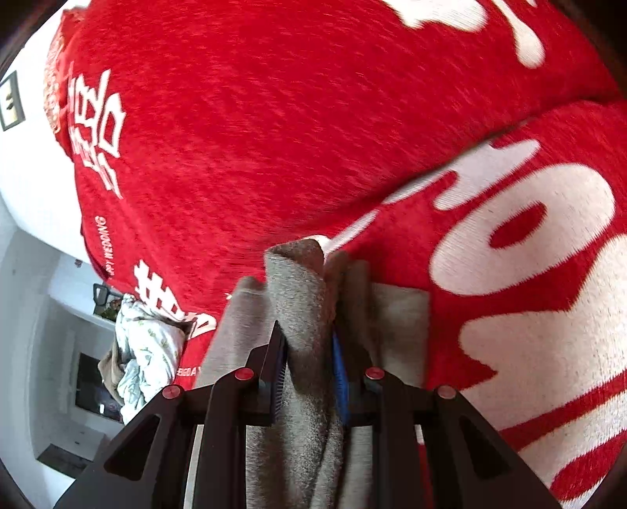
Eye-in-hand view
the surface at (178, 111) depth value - 17.8 centimeters.
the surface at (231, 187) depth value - 21.6 centimeters.
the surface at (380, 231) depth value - 18.3 centimeters.
